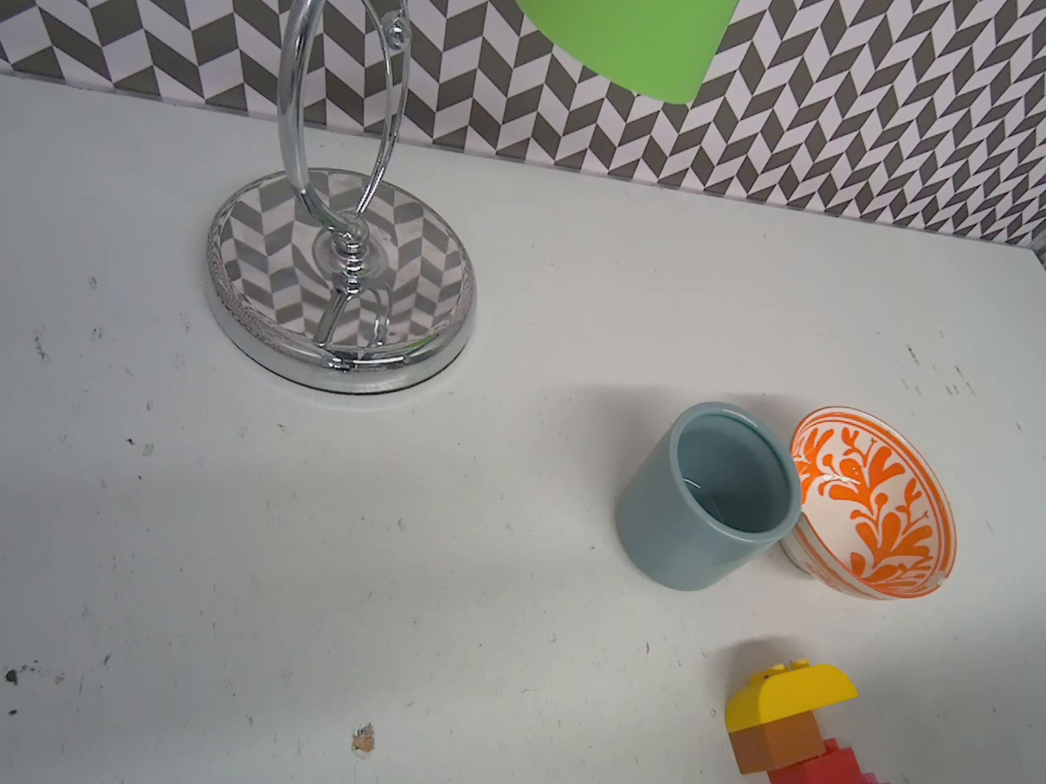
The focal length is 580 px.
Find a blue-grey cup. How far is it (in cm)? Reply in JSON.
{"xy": [706, 476], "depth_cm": 33.7}
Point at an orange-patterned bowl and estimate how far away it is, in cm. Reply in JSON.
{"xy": [873, 537], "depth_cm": 37.6}
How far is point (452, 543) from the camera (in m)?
0.302
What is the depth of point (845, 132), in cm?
52.8
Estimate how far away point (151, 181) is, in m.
0.338
